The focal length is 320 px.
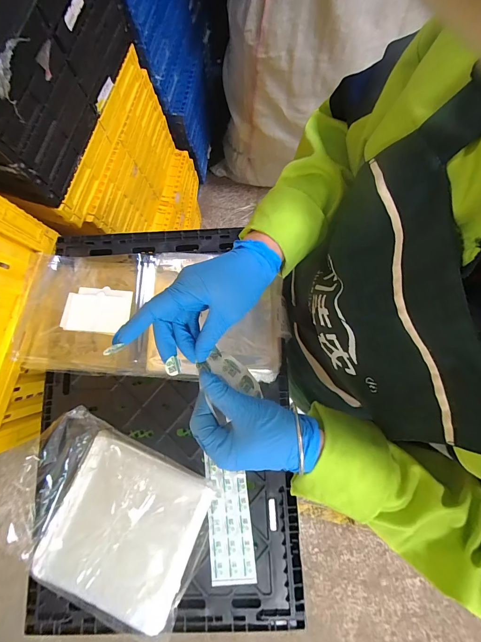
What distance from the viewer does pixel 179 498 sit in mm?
497

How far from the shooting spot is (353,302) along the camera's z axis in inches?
11.54

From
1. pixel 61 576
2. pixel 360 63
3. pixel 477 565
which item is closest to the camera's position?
pixel 477 565

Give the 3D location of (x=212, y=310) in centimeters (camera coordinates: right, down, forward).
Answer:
(-2.9, -1.4, 31.5)

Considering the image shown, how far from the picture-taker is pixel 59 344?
517 mm

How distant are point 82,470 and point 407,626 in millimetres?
1426

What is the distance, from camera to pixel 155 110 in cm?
75.4

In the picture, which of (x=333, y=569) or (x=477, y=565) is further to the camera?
(x=333, y=569)

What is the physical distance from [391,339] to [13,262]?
1.734 feet

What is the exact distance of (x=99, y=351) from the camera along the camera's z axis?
523mm

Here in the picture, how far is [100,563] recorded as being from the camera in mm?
482

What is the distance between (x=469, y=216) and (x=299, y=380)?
0.470m

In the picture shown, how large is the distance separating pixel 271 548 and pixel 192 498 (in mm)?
135

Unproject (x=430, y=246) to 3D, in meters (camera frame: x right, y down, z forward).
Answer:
(0.138, -0.057, 0.232)

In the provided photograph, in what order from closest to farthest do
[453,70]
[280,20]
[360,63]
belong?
[453,70], [280,20], [360,63]

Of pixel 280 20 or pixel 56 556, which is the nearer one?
pixel 56 556

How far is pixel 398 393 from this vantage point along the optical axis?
29.5 cm

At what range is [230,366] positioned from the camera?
0.357 metres

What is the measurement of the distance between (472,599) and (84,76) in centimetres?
81.2

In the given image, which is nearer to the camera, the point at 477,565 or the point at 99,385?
the point at 477,565

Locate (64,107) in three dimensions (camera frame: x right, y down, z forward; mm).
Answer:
(-286, -351, 465)

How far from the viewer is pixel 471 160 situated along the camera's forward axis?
203 millimetres

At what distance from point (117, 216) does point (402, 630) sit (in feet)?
5.531
